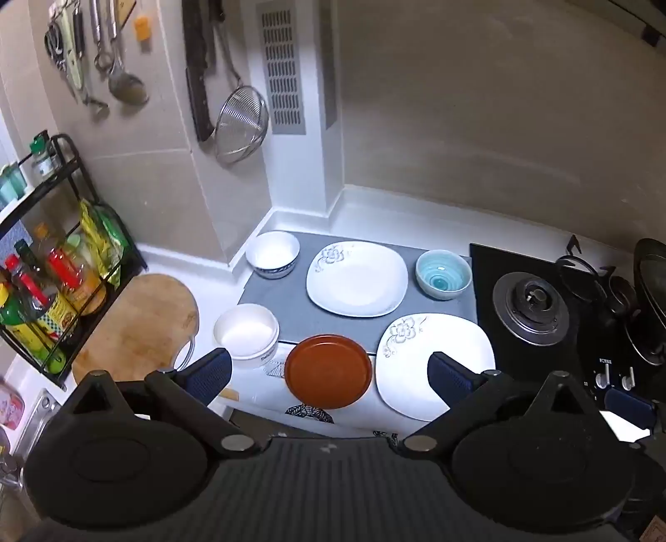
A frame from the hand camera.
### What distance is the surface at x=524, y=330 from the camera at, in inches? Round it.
22 inches

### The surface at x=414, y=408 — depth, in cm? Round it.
47 centimetres

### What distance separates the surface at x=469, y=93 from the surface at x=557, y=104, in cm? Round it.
22 centimetres

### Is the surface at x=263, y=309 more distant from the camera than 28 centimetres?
yes

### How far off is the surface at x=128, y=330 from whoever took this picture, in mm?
608 millimetres

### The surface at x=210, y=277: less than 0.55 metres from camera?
no

